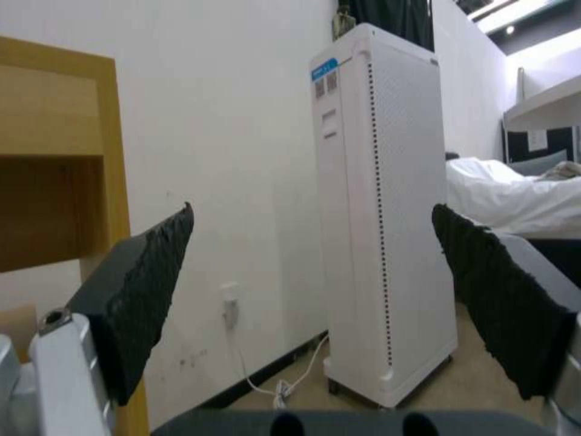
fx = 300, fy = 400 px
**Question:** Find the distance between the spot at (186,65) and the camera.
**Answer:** 1.1m

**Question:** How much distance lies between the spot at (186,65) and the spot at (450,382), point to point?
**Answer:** 1.4m

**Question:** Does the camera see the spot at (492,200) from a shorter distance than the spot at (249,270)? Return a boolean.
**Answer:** False

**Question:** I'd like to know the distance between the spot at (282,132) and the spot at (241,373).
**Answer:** 0.8m

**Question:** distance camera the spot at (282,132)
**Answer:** 1.4m

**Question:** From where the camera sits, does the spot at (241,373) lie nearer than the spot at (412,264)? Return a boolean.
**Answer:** False

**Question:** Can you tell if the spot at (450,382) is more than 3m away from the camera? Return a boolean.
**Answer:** False

